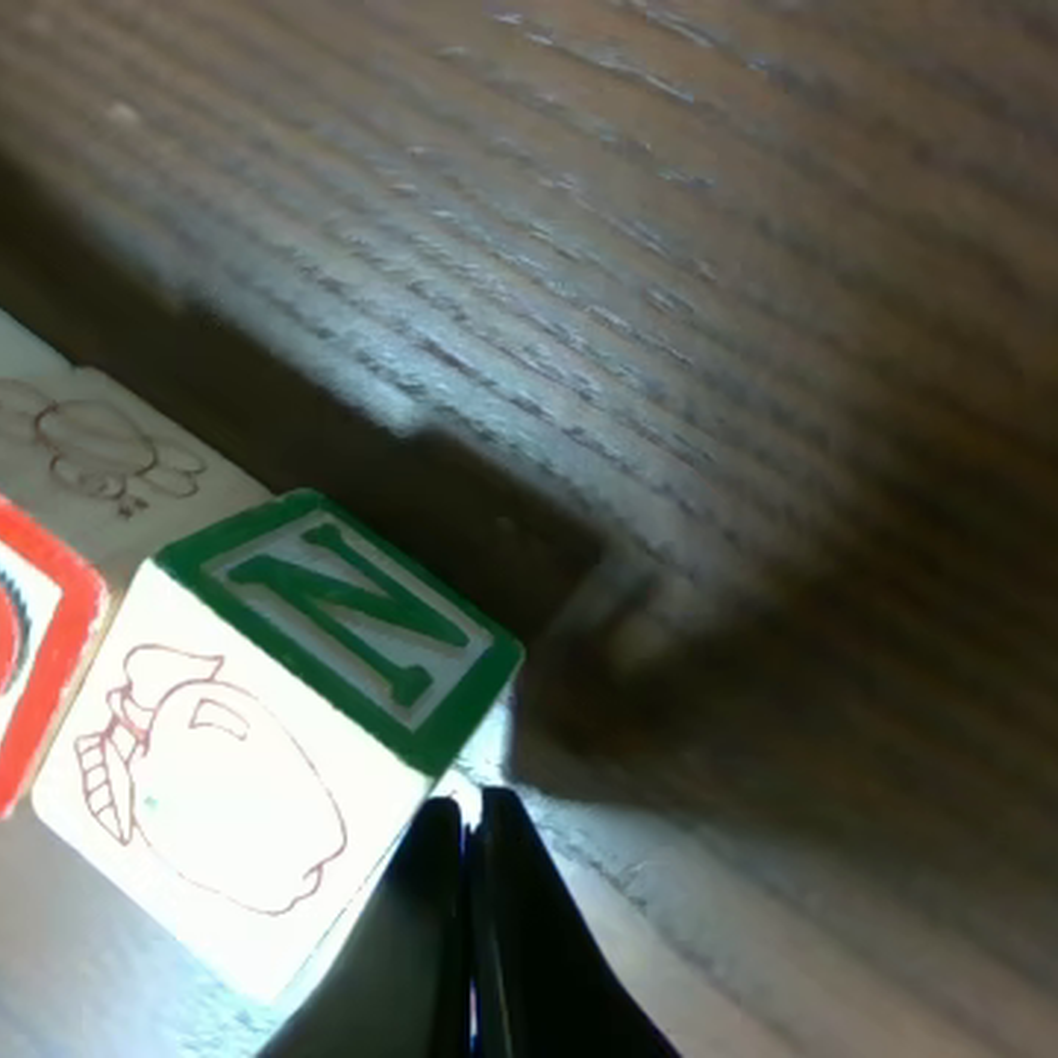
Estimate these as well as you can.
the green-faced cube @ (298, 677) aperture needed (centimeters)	3
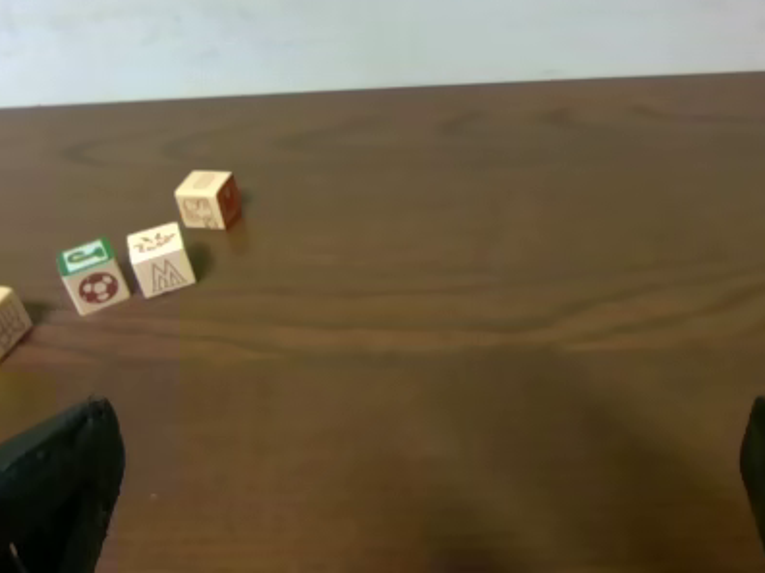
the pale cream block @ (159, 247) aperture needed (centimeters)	3
